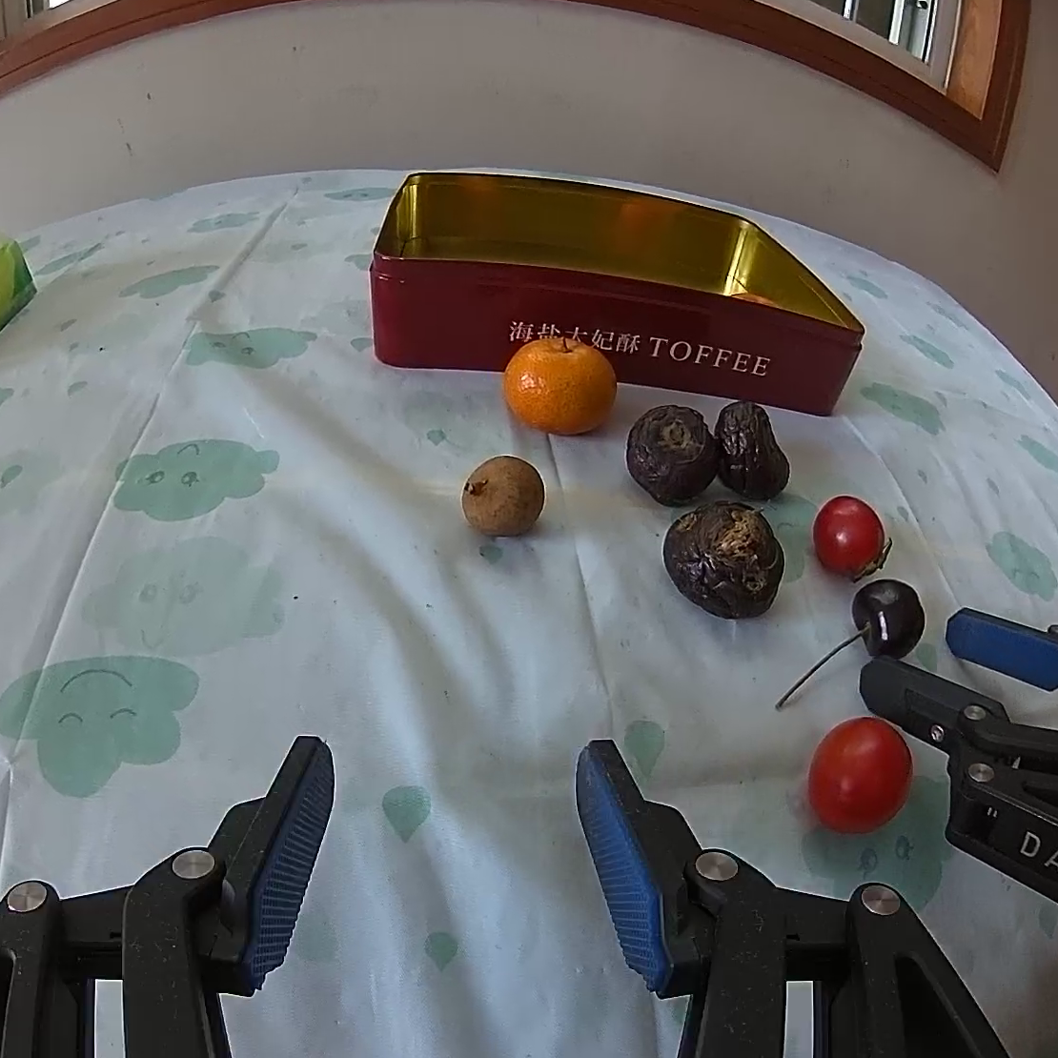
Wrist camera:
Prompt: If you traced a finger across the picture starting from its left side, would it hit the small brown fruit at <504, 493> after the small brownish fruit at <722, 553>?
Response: No.

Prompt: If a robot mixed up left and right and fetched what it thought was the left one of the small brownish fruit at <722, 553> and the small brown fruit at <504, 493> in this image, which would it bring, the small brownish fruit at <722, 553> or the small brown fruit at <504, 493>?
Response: The small brownish fruit.

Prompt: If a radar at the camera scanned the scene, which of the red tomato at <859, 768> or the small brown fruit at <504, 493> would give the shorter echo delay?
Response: The red tomato.

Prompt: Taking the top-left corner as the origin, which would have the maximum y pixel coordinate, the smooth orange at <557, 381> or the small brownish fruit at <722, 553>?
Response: The small brownish fruit.

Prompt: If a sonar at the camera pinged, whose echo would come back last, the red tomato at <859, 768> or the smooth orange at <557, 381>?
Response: The smooth orange.

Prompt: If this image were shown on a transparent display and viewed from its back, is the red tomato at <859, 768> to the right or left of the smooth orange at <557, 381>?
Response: Left.

